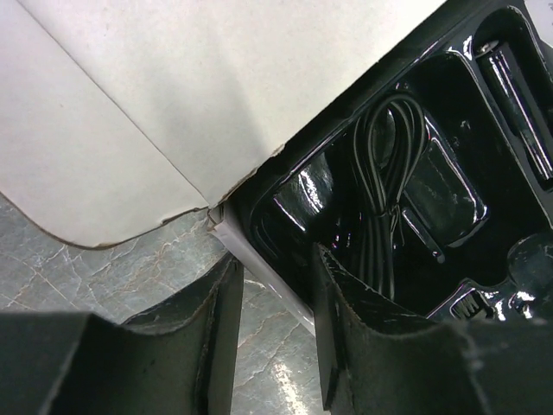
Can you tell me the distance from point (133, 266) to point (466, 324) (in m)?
0.189

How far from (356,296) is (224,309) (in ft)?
0.115

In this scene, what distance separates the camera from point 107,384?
37mm

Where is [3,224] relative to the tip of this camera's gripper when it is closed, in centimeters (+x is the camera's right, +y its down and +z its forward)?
(-14.4, -1.0, 2.6)

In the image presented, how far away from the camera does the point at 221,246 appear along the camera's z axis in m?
0.194

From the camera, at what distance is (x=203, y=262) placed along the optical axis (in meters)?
0.195

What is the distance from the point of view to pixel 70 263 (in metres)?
0.186

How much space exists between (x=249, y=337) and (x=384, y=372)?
175 mm

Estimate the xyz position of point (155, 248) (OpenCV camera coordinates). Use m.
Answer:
(-0.071, 0.022, 0.189)

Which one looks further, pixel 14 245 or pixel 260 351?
pixel 260 351

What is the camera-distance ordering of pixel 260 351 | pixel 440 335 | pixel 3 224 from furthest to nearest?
1. pixel 260 351
2. pixel 3 224
3. pixel 440 335

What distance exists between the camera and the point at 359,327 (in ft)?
0.203

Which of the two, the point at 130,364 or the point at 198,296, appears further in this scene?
the point at 198,296

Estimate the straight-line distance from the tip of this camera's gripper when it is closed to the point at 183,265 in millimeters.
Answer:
72

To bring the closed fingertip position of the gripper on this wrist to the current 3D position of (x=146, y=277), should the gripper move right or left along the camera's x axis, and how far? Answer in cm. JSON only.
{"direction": "left", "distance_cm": 7.6}

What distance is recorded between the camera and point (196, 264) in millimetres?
195

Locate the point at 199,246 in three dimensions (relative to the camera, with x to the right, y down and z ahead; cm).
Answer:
(-4.7, 2.2, 19.2)

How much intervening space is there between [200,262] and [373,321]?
143 mm

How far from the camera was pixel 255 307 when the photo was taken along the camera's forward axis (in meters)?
0.208

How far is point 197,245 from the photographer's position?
19.2cm

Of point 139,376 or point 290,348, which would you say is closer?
point 139,376

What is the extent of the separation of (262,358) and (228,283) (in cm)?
14.0

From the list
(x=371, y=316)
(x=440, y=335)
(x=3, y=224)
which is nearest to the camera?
(x=440, y=335)

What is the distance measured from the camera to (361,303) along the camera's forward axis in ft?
0.272

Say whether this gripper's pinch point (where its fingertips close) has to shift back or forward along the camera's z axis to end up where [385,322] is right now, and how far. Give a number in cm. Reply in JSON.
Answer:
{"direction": "back", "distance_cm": 8.2}

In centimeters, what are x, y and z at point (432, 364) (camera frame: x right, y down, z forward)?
(1.7, 1.7, 3.7)

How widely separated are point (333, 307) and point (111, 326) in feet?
0.179
